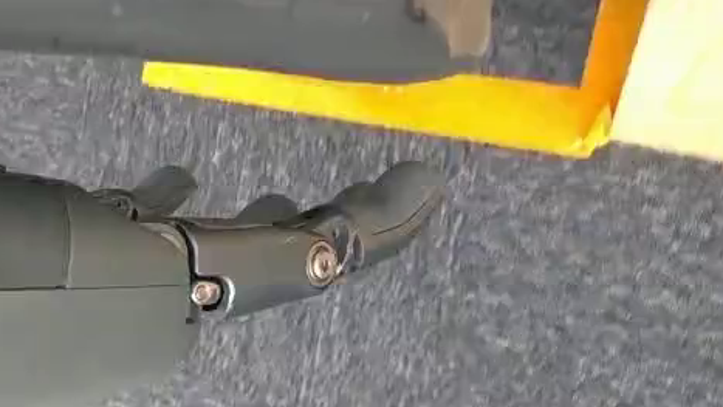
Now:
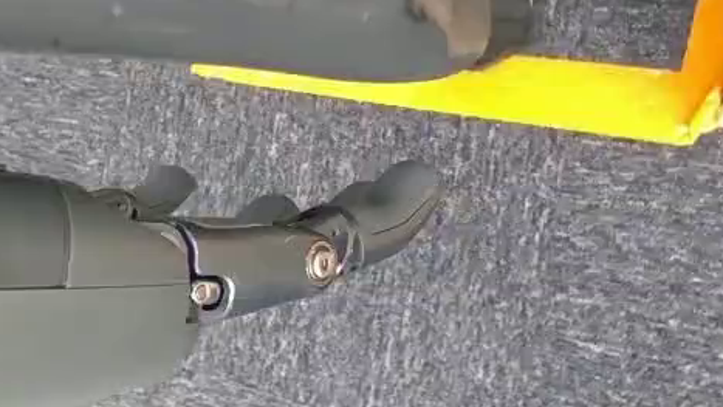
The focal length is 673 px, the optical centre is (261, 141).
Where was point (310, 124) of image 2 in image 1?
[250, 133]
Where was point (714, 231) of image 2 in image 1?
[606, 236]
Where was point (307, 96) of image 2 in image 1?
[247, 106]
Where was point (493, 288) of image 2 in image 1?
[412, 288]
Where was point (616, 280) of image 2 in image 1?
[521, 281]
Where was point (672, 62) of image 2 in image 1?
[572, 79]
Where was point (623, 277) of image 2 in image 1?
[526, 278]
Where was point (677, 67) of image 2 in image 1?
[576, 84]
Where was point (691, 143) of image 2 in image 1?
[587, 155]
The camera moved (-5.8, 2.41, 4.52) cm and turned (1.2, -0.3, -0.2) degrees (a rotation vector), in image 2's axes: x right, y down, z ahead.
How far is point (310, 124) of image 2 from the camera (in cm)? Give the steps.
Same point in image 1: (250, 133)
Lens distortion: small
Without the rotation = (250, 133) rotated by (-1.2, 0.3, 0.2) degrees = (254, 147)
Shift in x = 254 − 310 = -56 px
Pixels from centre = 254 − 261 = -7 px
Depth = (focal length × move right − pixels from centre × move ahead) ÷ shift = (673 × (-5.8) − (-7) × 4.52) ÷ (-56) = (-3903.4 − (-31.64)) ÷ (-56) = -3871.76 ÷ (-56) = 69.1 cm
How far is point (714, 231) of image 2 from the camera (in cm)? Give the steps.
Same point in image 1: (606, 236)
Lens distortion: small
Without the rotation = (606, 236) rotated by (-1.2, 0.3, 0.2) degrees = (611, 252)
Shift in x = 611 − 714 = -103 px
Pixels from centre = 611 − 261 = 350 px
Depth = (focal length × move right − pixels from centre × move ahead) ÷ shift = (673 × (-5.8) − 350 × 4.52) ÷ (-103) = (-3903.4 − 1582) ÷ (-103) = -5485.4 ÷ (-103) = 53.3 cm
